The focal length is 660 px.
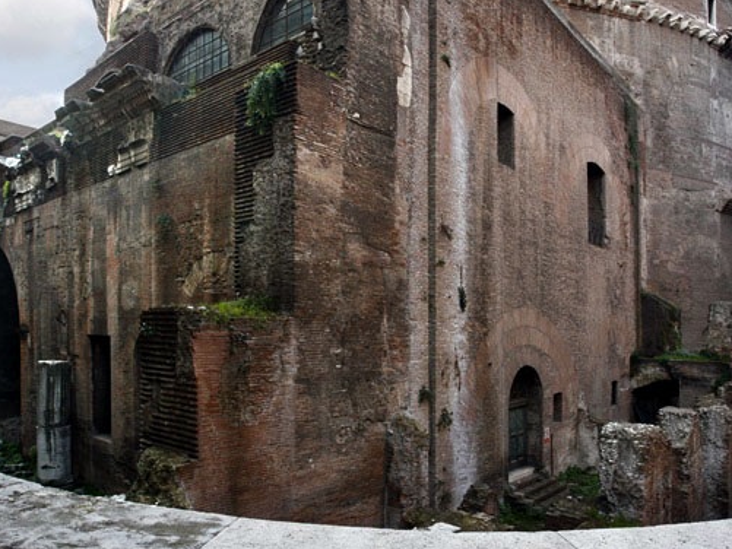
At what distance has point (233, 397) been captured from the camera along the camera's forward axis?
5.87 m

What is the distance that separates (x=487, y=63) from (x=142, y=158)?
4.90m

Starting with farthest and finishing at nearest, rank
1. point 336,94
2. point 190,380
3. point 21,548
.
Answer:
point 336,94
point 190,380
point 21,548

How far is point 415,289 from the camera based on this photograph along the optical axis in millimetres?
7865

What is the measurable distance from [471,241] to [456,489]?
10.7 feet

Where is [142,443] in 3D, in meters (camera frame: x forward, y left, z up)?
(6.18, 2.10, -1.59)

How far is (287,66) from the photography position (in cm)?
661

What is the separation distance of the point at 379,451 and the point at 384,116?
12.3 feet

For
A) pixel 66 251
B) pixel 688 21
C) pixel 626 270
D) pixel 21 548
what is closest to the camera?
pixel 21 548

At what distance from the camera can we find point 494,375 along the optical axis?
927 centimetres

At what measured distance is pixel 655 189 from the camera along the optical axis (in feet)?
53.6

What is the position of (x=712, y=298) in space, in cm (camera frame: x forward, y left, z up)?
(1698, -903, -64)

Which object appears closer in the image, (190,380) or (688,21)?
(190,380)

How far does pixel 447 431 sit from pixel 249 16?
6889mm

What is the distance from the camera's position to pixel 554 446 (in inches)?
426

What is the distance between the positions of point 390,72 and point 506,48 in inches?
123

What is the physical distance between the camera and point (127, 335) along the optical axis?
9.20m

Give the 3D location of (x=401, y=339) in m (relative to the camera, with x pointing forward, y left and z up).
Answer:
(7.57, -0.41, -0.76)

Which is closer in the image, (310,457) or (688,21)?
(310,457)

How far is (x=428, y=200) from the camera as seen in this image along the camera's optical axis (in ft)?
26.6

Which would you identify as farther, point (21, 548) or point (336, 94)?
point (336, 94)

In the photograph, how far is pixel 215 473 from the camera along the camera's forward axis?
18.6ft

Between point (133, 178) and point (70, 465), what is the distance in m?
4.77
